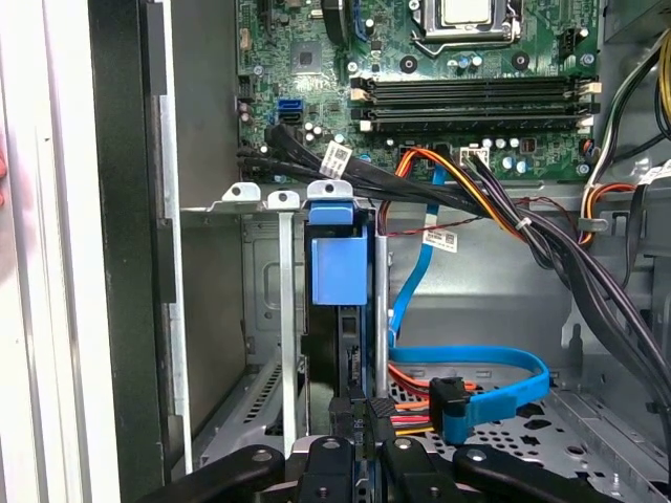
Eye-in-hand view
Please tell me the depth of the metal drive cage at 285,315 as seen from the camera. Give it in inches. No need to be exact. 7 inches
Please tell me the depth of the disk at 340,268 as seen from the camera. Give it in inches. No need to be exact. 6 inches
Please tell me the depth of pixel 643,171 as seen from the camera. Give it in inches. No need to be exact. 11 inches
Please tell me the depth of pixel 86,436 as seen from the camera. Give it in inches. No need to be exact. 14 inches
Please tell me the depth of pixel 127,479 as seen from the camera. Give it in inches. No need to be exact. 6 inches
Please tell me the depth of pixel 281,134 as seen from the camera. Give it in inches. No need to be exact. 10 inches
